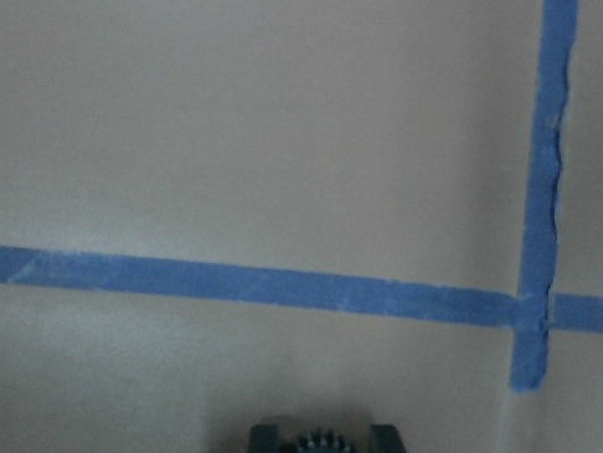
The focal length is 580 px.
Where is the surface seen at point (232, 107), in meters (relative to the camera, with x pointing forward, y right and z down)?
(0.162, -0.019, -0.033)

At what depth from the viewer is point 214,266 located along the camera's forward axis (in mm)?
158

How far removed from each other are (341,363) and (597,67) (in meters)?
0.109

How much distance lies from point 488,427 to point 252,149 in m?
0.101

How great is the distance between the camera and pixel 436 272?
0.526ft

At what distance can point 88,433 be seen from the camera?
15.3 cm

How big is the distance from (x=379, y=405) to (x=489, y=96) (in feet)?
0.299

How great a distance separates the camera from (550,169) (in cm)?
16.4

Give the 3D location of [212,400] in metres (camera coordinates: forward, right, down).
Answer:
(0.156, -0.024, 0.048)

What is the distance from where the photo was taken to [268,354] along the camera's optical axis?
0.157 meters

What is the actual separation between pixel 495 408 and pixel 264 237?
0.260 feet

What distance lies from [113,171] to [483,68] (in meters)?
0.107

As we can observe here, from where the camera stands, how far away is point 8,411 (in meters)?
0.153

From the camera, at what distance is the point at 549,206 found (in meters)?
0.163

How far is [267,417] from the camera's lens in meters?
0.156

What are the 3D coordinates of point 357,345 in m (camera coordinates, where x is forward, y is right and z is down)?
(0.158, 0.016, 0.033)

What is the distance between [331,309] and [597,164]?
0.084 meters

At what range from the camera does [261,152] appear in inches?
6.34
